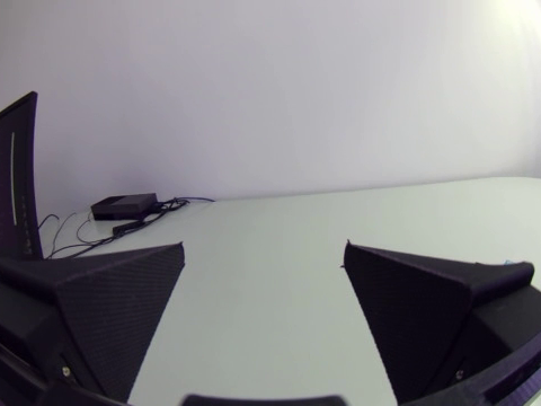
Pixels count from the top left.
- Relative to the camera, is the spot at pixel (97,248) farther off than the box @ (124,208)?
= No
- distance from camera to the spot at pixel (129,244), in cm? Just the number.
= 58.0
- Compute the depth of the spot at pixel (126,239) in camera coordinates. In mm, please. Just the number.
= 604
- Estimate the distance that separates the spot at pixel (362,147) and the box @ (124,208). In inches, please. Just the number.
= 30.7
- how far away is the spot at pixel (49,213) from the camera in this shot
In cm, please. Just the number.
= 99.8
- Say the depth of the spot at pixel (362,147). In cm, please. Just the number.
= 74.0
